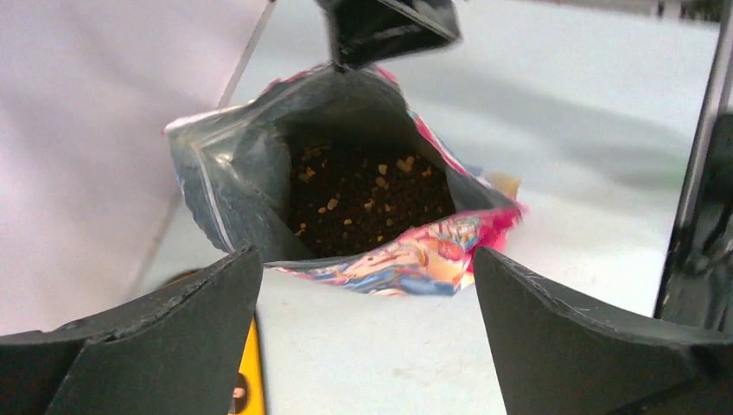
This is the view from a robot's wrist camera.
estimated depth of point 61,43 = 43.2 cm
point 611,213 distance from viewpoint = 48.8 cm
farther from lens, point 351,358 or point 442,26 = point 351,358
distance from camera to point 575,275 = 47.9 cm
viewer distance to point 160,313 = 8.2 cm
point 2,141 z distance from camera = 40.9 cm
